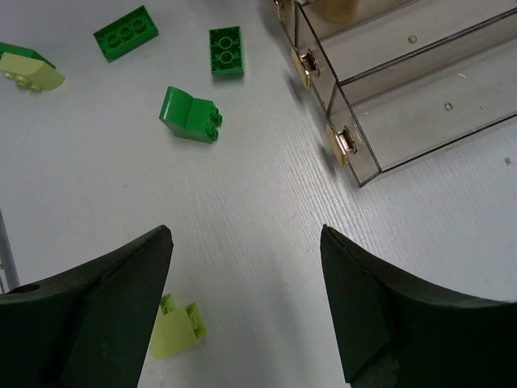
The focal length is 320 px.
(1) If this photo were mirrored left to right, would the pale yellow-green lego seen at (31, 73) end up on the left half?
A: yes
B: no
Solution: B
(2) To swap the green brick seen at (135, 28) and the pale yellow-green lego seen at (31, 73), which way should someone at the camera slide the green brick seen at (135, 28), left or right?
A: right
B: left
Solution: B
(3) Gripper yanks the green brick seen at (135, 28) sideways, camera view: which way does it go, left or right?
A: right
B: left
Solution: A
